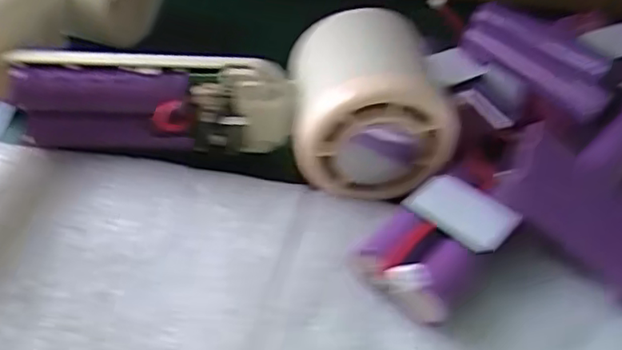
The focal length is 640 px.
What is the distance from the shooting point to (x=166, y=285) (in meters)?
0.21

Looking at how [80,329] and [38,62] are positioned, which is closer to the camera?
[80,329]

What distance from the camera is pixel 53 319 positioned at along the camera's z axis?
7.88 inches

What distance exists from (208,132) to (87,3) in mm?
90

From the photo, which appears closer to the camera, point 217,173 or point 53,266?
point 53,266

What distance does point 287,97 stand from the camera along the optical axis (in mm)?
237

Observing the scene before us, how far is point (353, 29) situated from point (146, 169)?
0.322 ft

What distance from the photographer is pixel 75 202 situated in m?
0.23

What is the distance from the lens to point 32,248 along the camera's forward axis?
21.9cm

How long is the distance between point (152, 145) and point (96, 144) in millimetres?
23

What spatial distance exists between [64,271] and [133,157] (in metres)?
0.06

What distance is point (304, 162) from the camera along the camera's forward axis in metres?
0.23

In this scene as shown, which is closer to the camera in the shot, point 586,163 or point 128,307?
point 128,307

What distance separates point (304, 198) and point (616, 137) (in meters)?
0.12

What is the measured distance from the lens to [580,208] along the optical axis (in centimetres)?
21.9

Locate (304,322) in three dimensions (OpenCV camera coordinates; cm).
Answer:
(-0.2, 4.7, 20.2)

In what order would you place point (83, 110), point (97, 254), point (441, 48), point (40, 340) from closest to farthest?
point (40, 340), point (97, 254), point (83, 110), point (441, 48)

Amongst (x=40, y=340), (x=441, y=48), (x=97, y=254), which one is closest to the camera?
(x=40, y=340)

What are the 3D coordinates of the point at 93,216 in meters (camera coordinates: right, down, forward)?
(-0.077, 0.015, 0.227)

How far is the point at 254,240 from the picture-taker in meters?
0.22

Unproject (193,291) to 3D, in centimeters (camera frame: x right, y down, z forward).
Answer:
(-3.8, 3.8, 20.7)

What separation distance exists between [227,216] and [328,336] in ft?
0.19

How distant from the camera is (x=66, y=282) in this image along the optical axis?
20.9 centimetres
